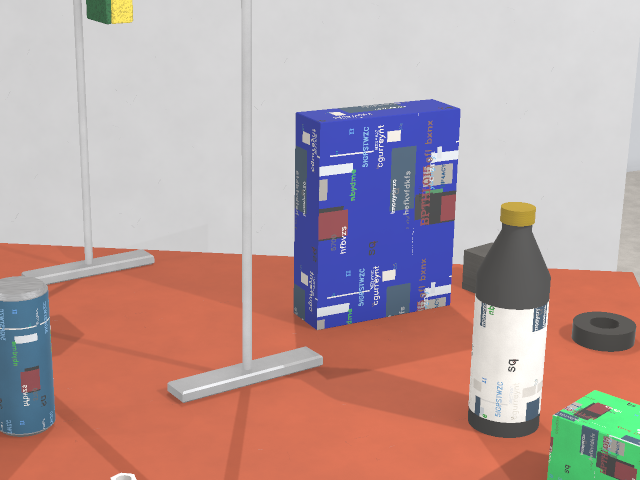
pixel (79, 270) distance from lens	145.0 cm
the box near (374, 210) distance from lens	130.3 cm
the can near (25, 357) distance from lens	104.4 cm
the bottle near (509, 330) distance from lens	105.1 cm
pixel (449, 219) distance from lens	135.4 cm
pixel (161, 430) distance from lens	108.6 cm
line length pixel (589, 444) to the can near (25, 357)	47.7 cm
depth at pixel (64, 386)	116.9 cm
